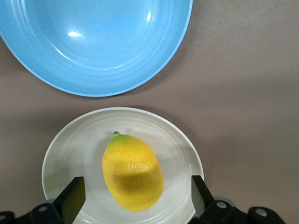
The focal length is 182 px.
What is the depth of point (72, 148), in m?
0.22
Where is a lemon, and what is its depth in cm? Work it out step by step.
Location: (132, 172)
Endpoints: (115, 132), (147, 208)
Apparent size = √((147 − 115)² + (208 − 132)²) = 82 px
Physical size ≈ 8.5 cm
Depth = focal length × physical size ÷ apparent size = 182 × 8.5 ÷ 82 = 18.9 cm
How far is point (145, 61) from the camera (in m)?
0.19
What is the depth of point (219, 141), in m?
0.23
